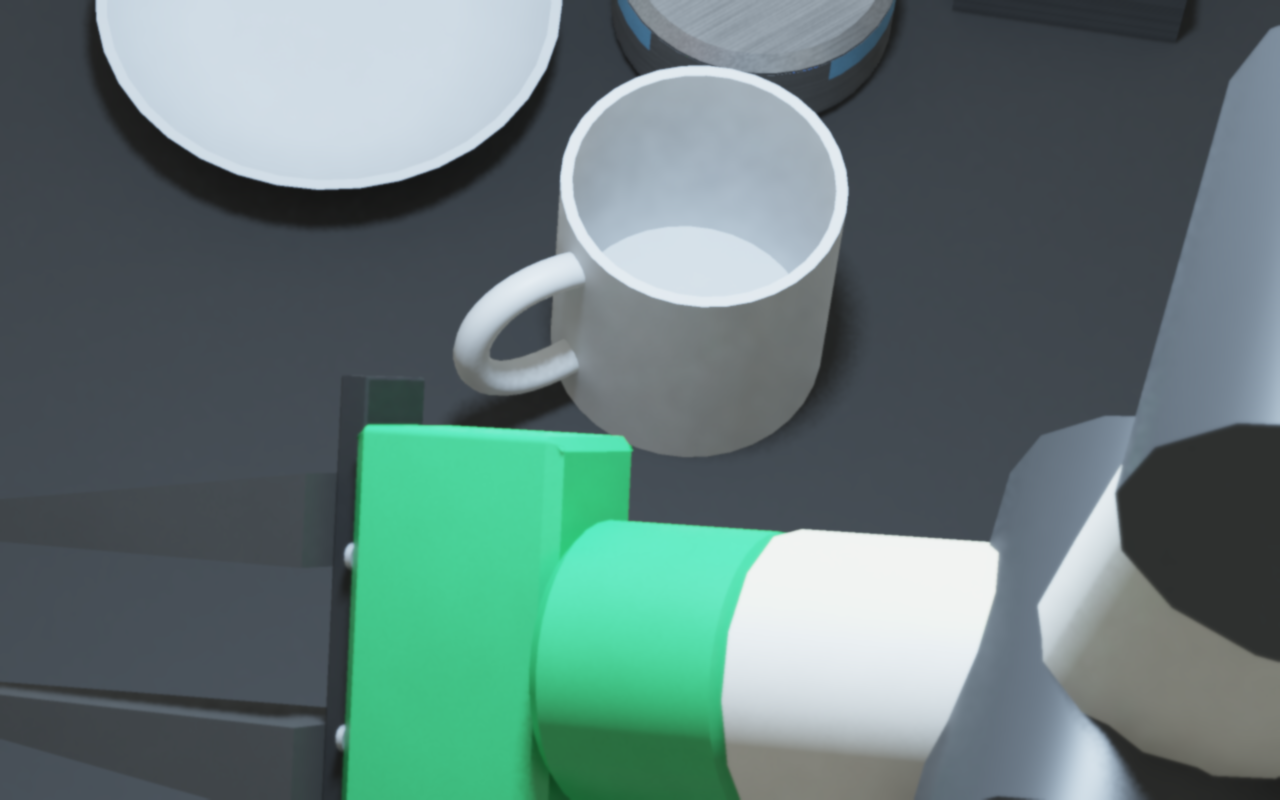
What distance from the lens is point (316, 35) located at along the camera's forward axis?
1317 mm

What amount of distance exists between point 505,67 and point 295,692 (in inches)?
8.21

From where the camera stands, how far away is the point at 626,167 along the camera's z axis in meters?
1.252

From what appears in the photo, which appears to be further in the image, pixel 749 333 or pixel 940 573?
pixel 749 333

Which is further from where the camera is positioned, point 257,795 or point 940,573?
point 257,795

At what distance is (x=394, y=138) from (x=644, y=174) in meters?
0.084

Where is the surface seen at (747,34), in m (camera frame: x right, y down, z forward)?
(0.031, -0.107, 1.287)

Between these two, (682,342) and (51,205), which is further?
(51,205)

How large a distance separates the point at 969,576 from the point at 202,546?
0.503ft

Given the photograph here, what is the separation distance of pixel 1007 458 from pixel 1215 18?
17.2cm

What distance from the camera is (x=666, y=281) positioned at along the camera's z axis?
1.279 metres

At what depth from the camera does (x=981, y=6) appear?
1.334 m

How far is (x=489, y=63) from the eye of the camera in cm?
130.8

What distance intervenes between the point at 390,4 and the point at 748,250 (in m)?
0.136

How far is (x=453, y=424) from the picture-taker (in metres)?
1.255

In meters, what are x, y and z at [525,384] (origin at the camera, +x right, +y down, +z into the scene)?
(-0.032, -0.004, 1.236)

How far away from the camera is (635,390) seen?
4.032 feet

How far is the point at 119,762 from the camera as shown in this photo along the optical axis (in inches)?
32.96

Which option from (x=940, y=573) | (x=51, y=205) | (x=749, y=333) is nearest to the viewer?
(x=940, y=573)

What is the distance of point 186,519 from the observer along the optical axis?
0.829 meters

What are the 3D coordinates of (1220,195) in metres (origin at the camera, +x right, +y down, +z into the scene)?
(0.085, -0.030, 0.647)

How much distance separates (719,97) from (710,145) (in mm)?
24

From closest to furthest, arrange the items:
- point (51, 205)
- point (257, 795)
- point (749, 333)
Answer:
point (257, 795) < point (749, 333) < point (51, 205)
